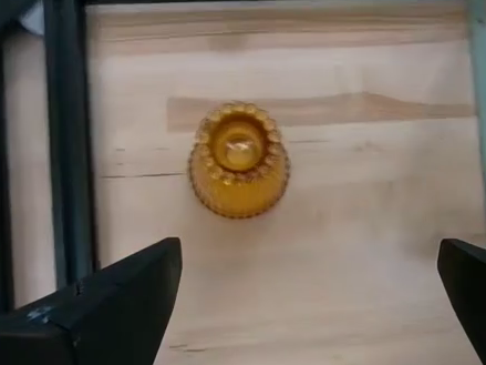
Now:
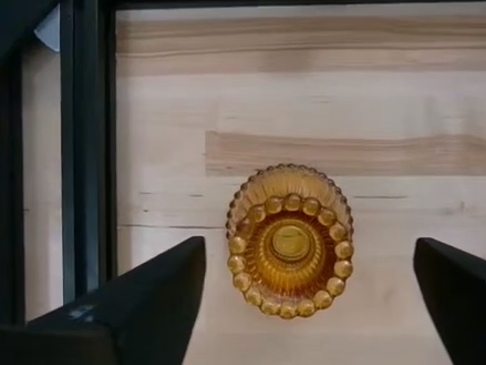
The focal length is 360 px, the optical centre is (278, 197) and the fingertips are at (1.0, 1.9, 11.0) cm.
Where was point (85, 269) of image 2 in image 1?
[73, 220]
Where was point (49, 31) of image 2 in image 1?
[33, 18]
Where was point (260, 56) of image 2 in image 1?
[207, 39]
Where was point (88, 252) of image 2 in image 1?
[75, 206]
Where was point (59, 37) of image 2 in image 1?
[43, 23]
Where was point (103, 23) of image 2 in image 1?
[78, 14]
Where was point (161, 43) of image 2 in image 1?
[126, 31]
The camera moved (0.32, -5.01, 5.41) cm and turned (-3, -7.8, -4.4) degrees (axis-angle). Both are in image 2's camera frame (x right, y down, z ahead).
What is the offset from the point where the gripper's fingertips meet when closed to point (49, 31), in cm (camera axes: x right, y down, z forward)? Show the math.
Same point in image 1: (33, 18)
Lens distortion: small
With the camera's turn undone = (33, 18) rotated by (3, 7.8, 4.4) degrees = (107, -7)
Disparity in x = 107 - 49 = 58 px
Pixels from centre = 107 - 278 = -171 px
Depth = (focal length * move right - pixels from centre * move ahead) / disparity = (360 * 0.32 - (-171) * 5.41) / 58 = (115.2 - (-925.11)) / 58 = 1040.31 / 58 = 17.9 cm
Right of the camera: about -11.6 cm
Down from the camera: about -8.4 cm
Offset = (right, down, depth) - fingertips = (-11.6, -8.4, 17.9) - (1.0, 1.9, 11.0) = (-12.6, -10.3, 6.9) cm
Between the fingers? no
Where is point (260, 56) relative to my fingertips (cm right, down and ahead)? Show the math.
Same point in image 1: (207, 39)
Lens distortion: small
With the camera's turn undone = (207, 39) rotated by (3, 7.8, 4.4) degrees = (269, 15)
Disparity in y = 15 - 56 = -41 px
Pixels from centre = 15 - 197 = -182 px
Depth = (focal length * move down - pixels from centre * move ahead) / disparity = (360 * (-5.01) - (-182) * 5.41) / (-41) = (-1803.6 - (-984.62)) / (-41) = -818.98 / (-41) = 20.0 cm
Right of the camera = (x - centre x) * depth / focal length = (260 - 278) * 20.0 / 360 = -1.0 cm
Down from the camera = (y - centre y) * depth / focal length = (56 - 197) * 20.0 / 360 = -7.8 cm
Offset = (right, down, depth) - fingertips = (-1.0, -7.8, 20.0) - (1.0, 1.9, 11.0) = (-2.0, -9.7, 9.0) cm
Between the fingers? no
